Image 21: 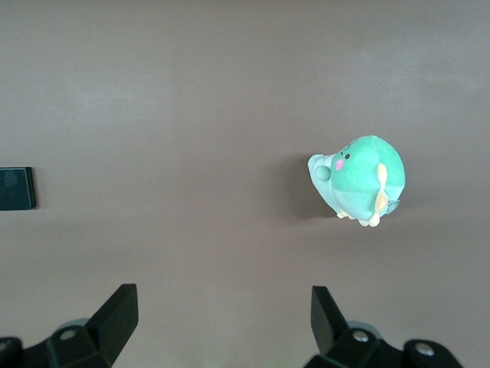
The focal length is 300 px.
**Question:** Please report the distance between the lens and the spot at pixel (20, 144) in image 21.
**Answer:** 567 mm

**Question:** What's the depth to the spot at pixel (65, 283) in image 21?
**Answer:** 618 mm

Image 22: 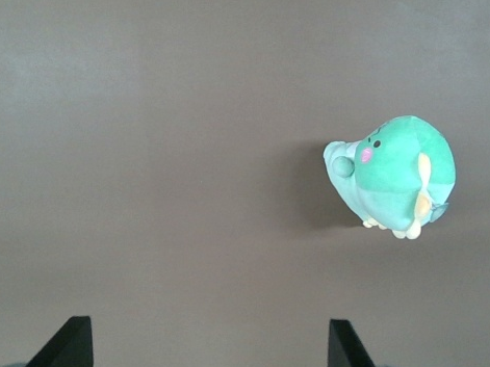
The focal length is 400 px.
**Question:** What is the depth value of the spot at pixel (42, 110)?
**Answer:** 563 mm

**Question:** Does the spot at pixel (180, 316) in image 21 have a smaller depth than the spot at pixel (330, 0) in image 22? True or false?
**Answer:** false

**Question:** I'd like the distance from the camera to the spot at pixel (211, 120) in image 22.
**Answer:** 573 mm

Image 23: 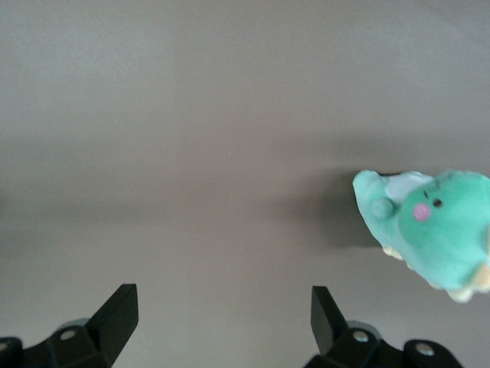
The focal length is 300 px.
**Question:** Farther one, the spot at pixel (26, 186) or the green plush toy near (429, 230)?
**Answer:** the spot at pixel (26, 186)

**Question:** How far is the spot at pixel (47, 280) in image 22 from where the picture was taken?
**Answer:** 607 mm

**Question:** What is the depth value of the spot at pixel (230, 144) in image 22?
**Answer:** 579 mm

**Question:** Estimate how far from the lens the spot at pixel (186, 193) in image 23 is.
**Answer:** 436 mm

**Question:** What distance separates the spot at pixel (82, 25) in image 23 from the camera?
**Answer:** 364 mm

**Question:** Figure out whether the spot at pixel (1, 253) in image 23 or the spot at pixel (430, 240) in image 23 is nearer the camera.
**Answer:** the spot at pixel (430, 240) in image 23

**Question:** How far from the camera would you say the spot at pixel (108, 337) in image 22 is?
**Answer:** 626 mm

